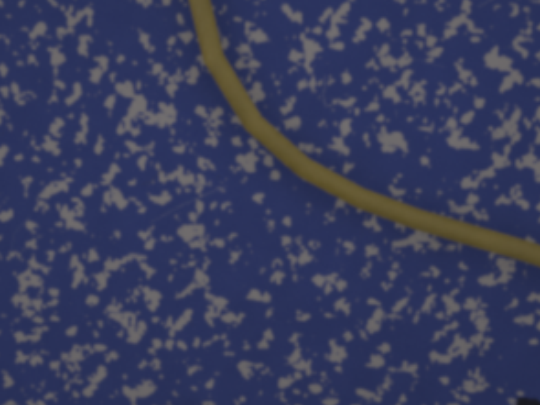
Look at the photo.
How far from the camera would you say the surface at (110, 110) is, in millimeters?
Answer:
Depth: 163 mm.
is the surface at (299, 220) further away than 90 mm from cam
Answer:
Yes.
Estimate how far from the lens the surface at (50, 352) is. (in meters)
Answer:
Maybe 0.178 m.
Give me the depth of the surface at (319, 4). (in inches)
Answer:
6.2 in from the camera.
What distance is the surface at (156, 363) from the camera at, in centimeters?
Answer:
Its depth is about 17.9 cm.
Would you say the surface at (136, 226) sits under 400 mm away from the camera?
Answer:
Yes.
